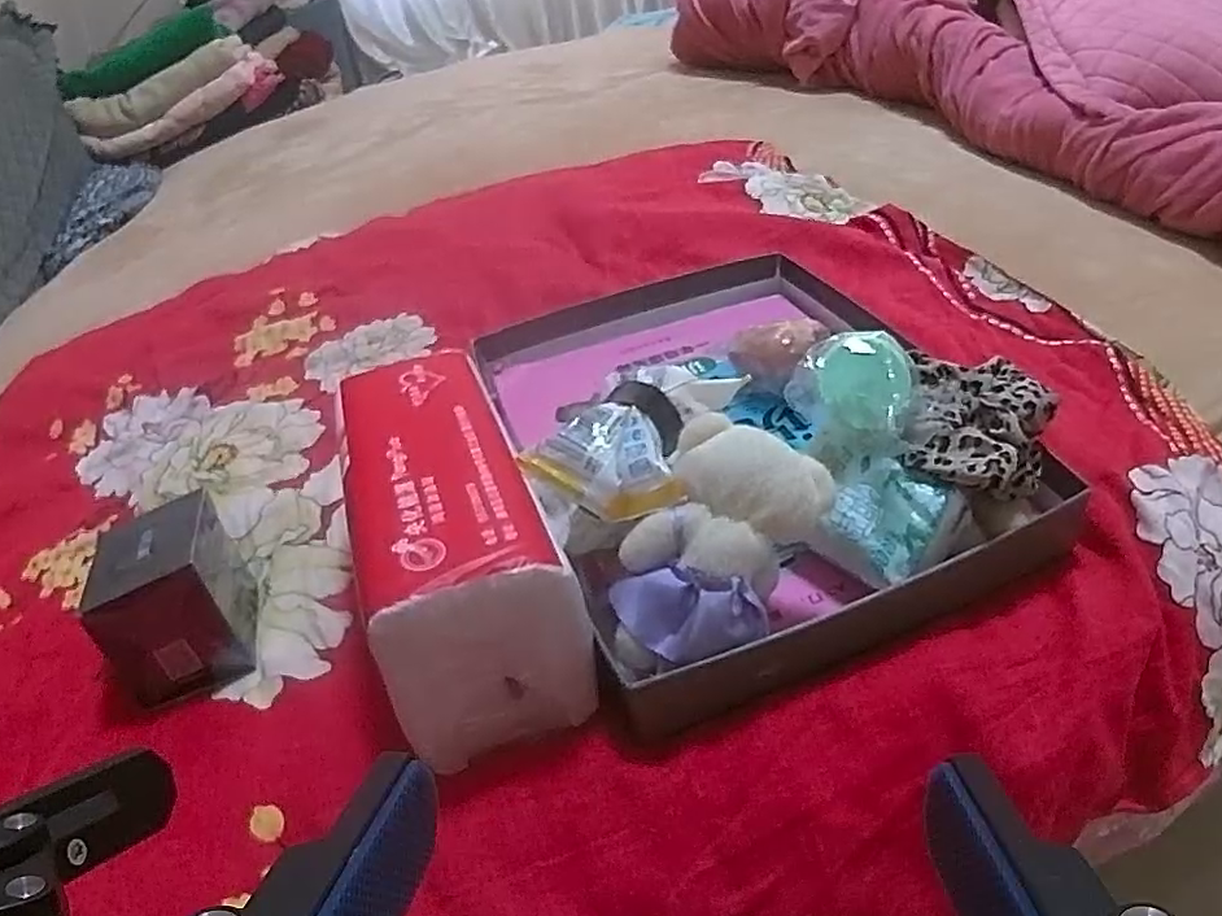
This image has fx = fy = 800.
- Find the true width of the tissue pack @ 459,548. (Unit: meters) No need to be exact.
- Close to 0.07 meters.
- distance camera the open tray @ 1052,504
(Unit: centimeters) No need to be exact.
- Its depth is about 35 centimeters.
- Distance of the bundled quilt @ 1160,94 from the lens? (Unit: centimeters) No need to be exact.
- Roughly 61 centimeters from the viewpoint.
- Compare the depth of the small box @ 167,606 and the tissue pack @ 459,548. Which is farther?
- My answer is the small box.
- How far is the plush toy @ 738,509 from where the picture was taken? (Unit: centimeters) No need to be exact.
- About 29 centimeters from the camera.
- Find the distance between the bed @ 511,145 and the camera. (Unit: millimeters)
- That's 946 millimeters.
